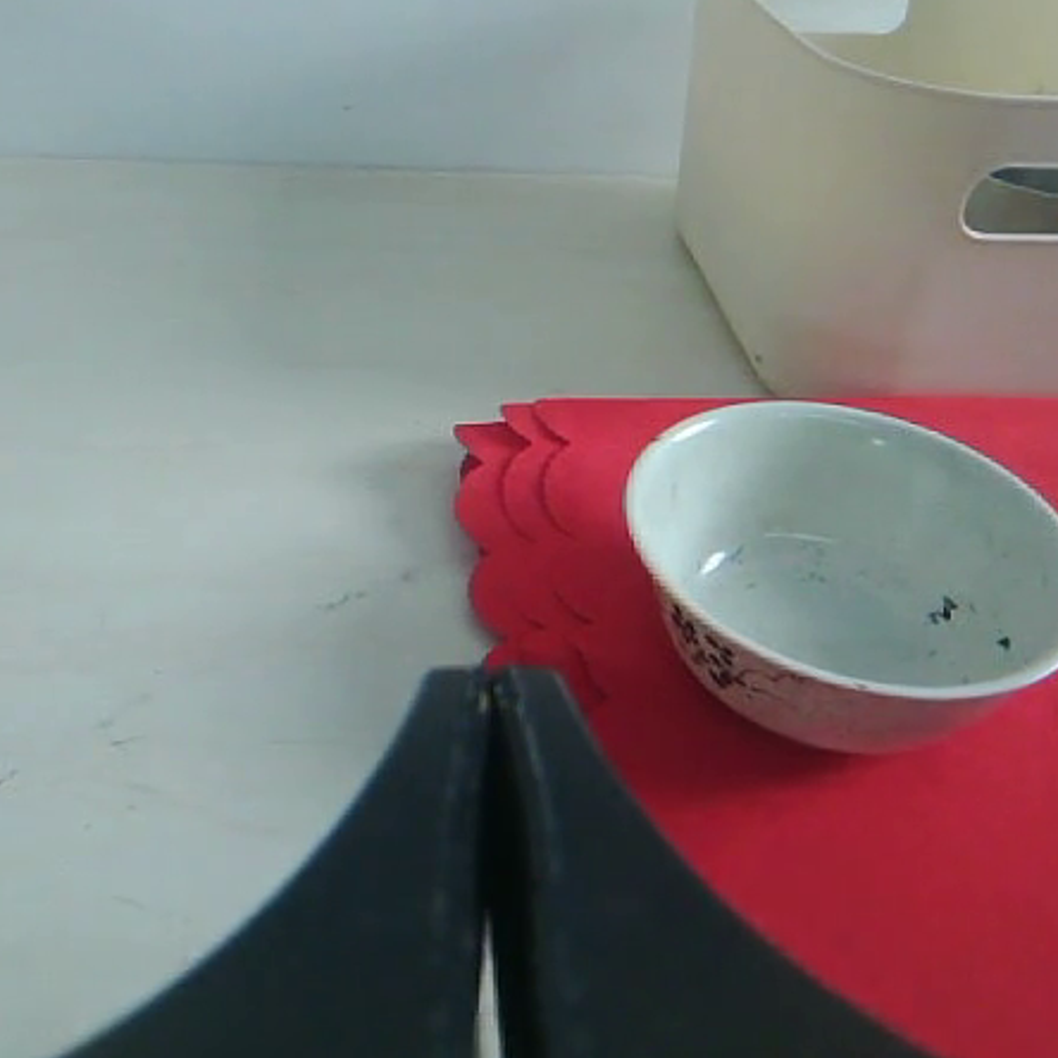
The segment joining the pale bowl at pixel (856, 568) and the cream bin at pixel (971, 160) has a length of 138 millimeters.
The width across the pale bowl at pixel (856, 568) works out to 109 millimeters.
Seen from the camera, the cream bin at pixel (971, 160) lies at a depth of 380 millimeters.
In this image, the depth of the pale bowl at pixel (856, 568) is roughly 356 millimeters.
